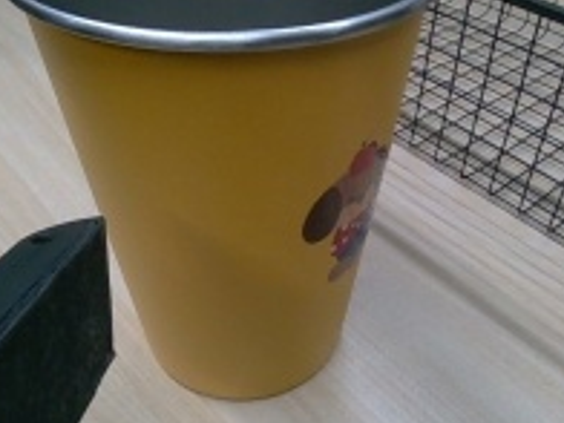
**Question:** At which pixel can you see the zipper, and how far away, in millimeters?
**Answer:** This photo doesn't show any zipper.

